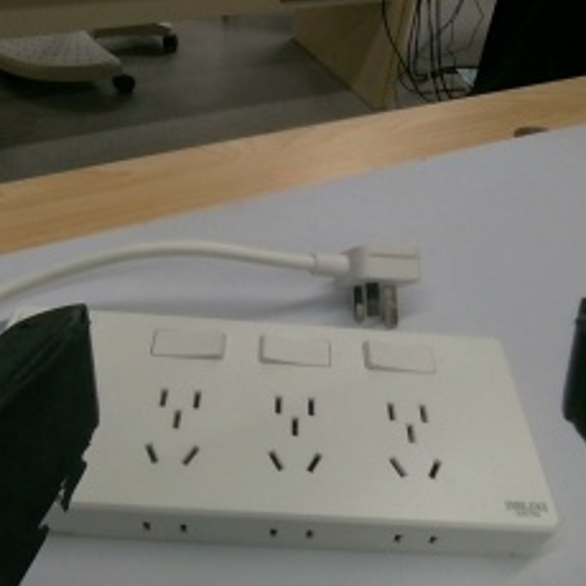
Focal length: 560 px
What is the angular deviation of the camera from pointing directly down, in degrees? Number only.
45
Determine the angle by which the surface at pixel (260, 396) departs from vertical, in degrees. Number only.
90
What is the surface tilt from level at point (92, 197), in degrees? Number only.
0
